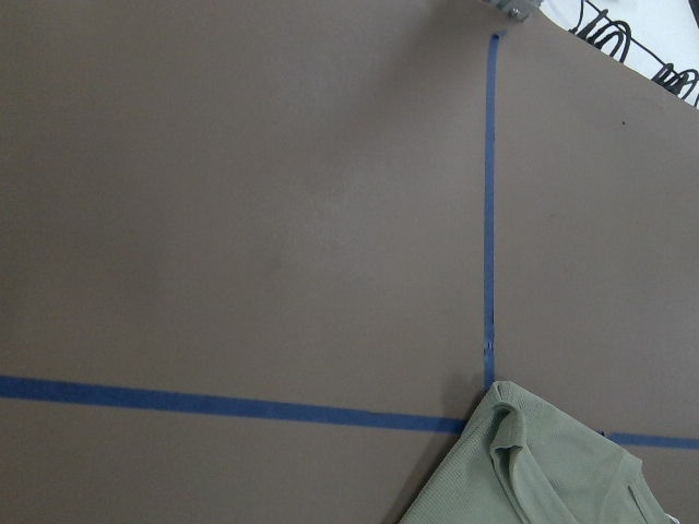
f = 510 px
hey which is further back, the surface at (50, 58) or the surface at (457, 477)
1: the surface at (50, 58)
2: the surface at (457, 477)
2
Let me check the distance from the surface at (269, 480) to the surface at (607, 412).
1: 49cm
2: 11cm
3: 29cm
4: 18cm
3
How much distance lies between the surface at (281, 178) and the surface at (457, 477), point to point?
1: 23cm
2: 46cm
1
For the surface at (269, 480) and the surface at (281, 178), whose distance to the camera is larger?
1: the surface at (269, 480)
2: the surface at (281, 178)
2
